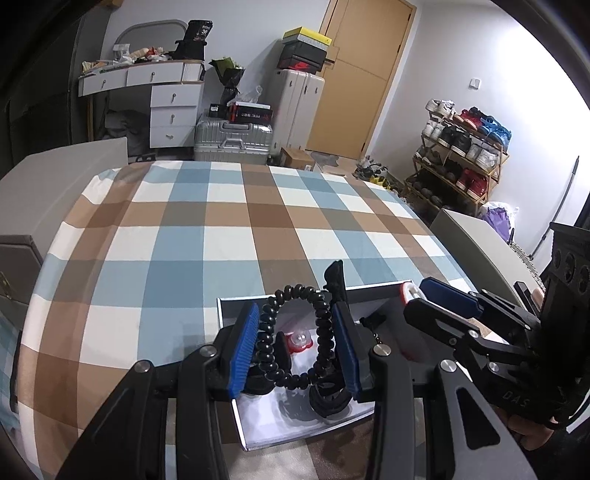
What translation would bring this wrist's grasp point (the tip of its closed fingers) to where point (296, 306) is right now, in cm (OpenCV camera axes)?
(0.1, 0.6, 3.9)

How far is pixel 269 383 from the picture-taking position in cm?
13.8

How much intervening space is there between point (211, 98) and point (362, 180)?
1419mm

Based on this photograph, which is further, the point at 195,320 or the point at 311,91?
the point at 311,91

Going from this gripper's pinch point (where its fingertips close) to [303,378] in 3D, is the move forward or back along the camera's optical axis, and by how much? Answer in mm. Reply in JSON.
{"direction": "back", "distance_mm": 26}

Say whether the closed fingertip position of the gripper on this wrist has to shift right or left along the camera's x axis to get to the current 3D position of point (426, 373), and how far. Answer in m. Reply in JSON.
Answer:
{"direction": "right", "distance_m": 0.049}

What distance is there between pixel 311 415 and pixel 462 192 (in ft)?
5.089

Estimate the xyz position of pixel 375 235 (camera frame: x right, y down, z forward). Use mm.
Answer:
(138, -29, 376)

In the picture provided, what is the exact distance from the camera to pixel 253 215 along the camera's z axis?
32.7cm

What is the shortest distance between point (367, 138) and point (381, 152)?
0.742ft

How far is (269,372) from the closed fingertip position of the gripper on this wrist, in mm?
39

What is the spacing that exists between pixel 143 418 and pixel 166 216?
0.951 ft

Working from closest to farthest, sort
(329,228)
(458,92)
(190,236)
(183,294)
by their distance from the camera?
1. (183,294)
2. (190,236)
3. (329,228)
4. (458,92)

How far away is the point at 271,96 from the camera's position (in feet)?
4.705

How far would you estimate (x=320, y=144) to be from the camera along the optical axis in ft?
6.967

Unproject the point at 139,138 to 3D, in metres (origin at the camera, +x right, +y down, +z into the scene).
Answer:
(-1.158, -0.850, 1.236)

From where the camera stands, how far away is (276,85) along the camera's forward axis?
1.331 meters

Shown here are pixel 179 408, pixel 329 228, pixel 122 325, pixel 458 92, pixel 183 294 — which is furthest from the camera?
pixel 458 92

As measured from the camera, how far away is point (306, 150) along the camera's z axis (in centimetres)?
213.2

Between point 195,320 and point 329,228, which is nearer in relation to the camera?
point 195,320

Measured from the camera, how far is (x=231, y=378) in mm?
67

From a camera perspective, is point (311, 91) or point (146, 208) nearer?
point (146, 208)

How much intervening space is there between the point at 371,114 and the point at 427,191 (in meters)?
1.184

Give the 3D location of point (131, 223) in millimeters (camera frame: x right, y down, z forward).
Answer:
(-223, -39, 248)

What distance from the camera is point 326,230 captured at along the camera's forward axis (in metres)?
0.345

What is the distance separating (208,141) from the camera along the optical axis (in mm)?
1153
